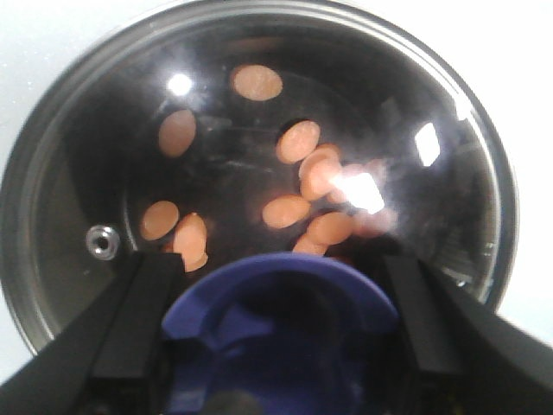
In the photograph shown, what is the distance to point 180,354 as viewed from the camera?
0.092m

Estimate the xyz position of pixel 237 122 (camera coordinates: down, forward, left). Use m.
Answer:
(-0.035, 0.224, 0.021)

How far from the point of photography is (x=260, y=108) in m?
0.223

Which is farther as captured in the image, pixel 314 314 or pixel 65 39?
pixel 65 39

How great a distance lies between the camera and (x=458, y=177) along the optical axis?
0.173 metres

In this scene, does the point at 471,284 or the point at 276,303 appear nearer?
the point at 276,303

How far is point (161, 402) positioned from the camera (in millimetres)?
84

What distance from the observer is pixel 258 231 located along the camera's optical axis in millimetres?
238

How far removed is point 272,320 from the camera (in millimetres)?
99

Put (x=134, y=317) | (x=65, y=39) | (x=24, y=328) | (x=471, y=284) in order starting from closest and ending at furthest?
(x=134, y=317)
(x=24, y=328)
(x=471, y=284)
(x=65, y=39)

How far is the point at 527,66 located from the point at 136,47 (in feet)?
0.683

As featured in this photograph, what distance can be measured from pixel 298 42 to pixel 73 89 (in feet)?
0.261

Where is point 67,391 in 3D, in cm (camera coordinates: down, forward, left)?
(3.1, 6.6, 3.2)

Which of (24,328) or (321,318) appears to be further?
(24,328)

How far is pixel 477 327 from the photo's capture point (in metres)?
0.079

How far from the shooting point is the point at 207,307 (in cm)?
9.2

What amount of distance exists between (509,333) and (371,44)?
3.95 inches

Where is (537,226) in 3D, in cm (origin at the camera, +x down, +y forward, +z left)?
(2.3, 26.1, -15.9)

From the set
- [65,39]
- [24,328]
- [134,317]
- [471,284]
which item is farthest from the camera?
[65,39]

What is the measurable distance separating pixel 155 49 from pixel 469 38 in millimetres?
170

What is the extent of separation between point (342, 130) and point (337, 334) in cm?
14.5

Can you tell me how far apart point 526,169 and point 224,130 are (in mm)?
178

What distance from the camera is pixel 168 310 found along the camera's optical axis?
9.1 centimetres
